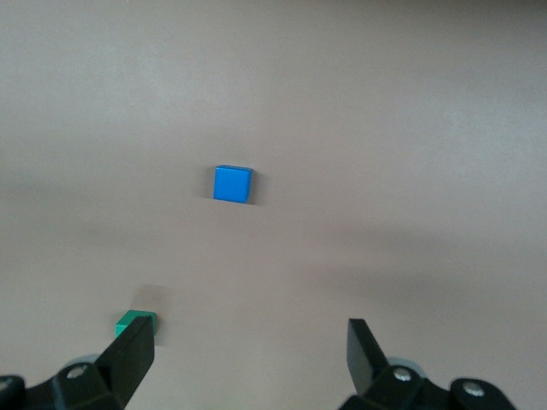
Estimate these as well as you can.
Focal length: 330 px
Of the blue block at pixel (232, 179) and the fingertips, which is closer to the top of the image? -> the blue block at pixel (232, 179)
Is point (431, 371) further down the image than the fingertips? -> yes
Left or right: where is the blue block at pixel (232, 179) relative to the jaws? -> left
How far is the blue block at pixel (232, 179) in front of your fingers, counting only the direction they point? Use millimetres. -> 352
